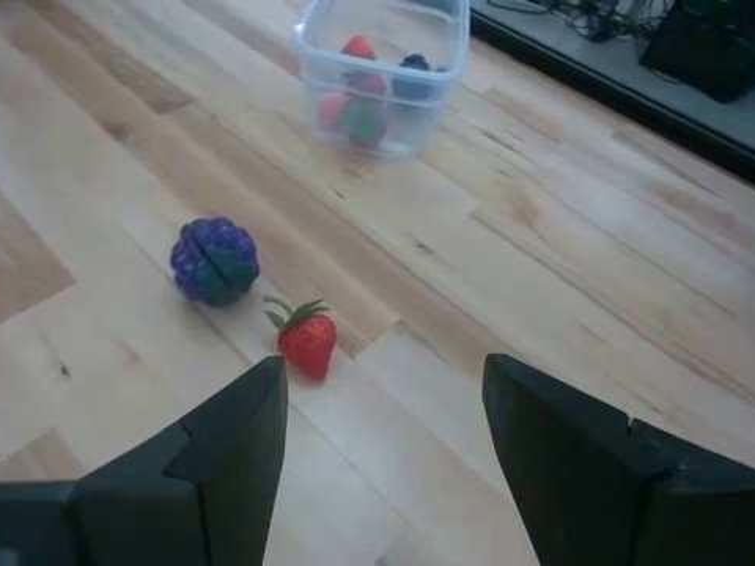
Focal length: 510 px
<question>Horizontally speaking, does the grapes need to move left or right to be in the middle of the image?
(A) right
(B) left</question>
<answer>A</answer>
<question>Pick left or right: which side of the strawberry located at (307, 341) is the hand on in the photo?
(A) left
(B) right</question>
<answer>B</answer>
